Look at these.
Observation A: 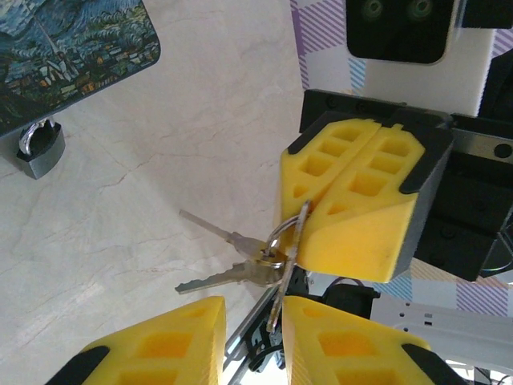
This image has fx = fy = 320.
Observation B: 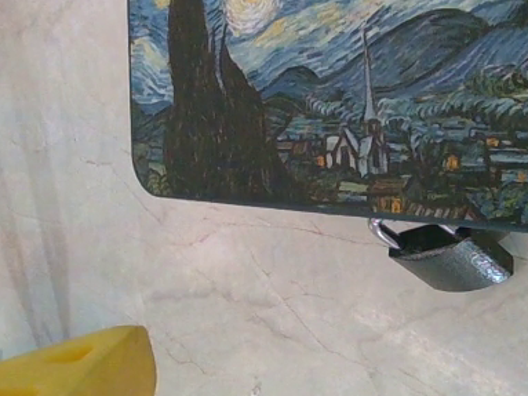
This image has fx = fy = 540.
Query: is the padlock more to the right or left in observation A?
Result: left
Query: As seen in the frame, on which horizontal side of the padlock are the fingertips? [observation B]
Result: left
